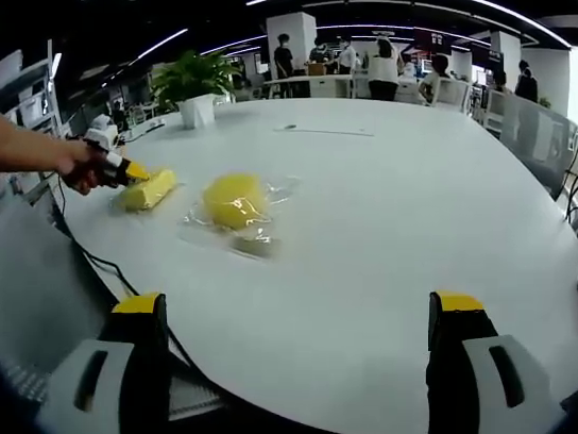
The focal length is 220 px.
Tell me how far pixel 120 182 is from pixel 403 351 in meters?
0.488

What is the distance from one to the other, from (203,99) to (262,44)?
5.346 m

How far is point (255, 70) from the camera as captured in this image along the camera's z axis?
4745 millimetres

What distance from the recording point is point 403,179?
0.342m

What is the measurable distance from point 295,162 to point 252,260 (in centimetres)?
26.0

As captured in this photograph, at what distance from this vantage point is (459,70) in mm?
3678

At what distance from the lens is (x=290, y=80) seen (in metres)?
2.983

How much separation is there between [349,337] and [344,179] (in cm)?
26.3

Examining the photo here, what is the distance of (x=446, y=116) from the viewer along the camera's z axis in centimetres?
75.6

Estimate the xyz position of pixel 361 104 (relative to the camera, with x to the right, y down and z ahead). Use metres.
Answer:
(0.337, -0.517, 0.908)

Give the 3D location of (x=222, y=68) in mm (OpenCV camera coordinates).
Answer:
(-277, -591, 733)

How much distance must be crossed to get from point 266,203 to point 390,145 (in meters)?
0.351

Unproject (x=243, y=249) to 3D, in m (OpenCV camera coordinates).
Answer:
(-0.050, 0.037, 0.246)

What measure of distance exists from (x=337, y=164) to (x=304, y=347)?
338 mm

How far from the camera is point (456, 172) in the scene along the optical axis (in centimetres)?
34.6

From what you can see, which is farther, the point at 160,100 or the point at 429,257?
the point at 160,100

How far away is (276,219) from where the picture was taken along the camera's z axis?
286 millimetres

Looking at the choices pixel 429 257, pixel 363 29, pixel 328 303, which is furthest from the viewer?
pixel 363 29

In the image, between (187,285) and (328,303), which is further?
(187,285)

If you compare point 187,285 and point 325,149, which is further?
point 325,149

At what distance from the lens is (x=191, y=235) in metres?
0.273

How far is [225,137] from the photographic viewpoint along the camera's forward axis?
2.095 feet

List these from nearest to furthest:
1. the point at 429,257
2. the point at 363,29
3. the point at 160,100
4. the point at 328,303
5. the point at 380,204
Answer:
the point at 328,303
the point at 429,257
the point at 380,204
the point at 160,100
the point at 363,29
